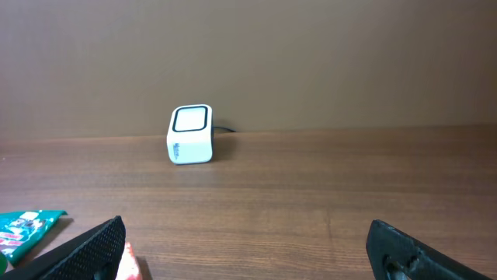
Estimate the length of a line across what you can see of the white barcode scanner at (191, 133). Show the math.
True size ~ 9.2 cm
Endpoints: (167, 135), (212, 133)
Size in the image = sqrt((212 - 167)**2 + (135 - 133)**2) = 45 px
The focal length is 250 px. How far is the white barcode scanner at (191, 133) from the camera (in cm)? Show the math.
Depth = focal length * true size / size in the image = 250 * 9.2 / 45 = 51.1 cm
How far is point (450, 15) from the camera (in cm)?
48.7
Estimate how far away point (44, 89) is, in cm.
64.6
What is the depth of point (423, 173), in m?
0.43
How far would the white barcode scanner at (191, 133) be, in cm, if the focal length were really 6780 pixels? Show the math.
Depth = focal length * true size / size in the image = 6780 * 9.2 / 45 = 1386.1 cm
